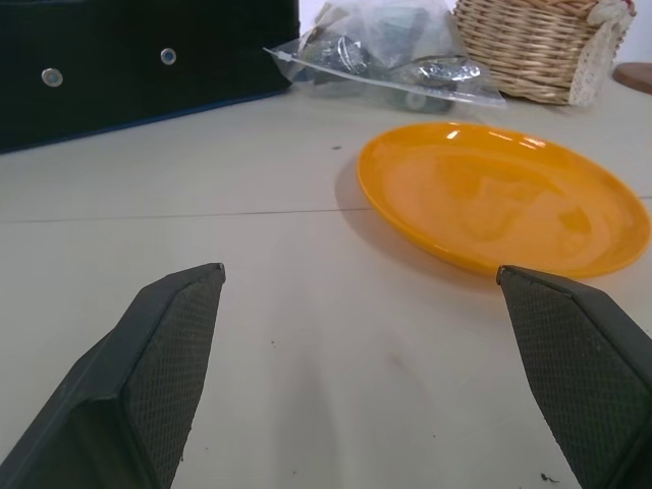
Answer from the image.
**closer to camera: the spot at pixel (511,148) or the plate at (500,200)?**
The plate at (500,200).

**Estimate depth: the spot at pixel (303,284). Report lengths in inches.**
8.8 in.

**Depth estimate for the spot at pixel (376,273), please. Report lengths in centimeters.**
23.4 cm.

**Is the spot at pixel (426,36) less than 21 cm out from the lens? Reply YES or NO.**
NO.

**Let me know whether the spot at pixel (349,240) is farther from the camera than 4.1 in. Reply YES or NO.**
YES.

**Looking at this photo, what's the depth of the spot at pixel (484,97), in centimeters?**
41.9 cm.

